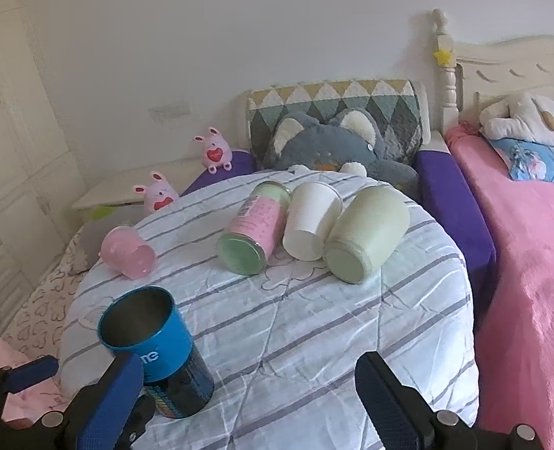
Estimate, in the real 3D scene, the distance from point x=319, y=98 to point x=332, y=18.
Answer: about 360mm
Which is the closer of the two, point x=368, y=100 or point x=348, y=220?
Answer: point x=348, y=220
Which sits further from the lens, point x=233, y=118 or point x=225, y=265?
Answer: point x=233, y=118
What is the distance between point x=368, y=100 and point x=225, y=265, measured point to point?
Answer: about 914mm
